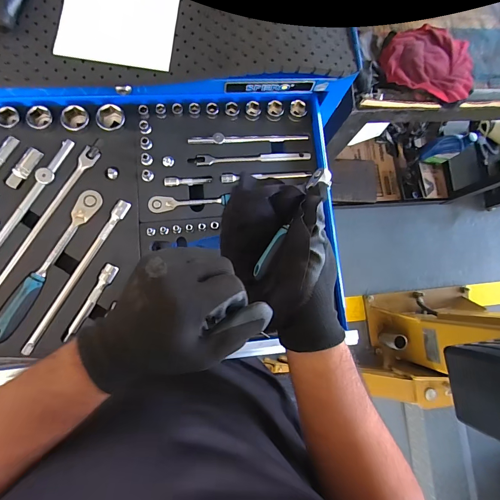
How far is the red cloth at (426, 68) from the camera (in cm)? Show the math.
Endpoints: (378, 63), (473, 63)
Actual size ~ 18.6 cm
Size in the image = 473 - 378 = 95 px
Focal length ~ 320 px
Distance = focal length * actual size / size in the image = 320 * 18.6 / 95 = 62.7 cm
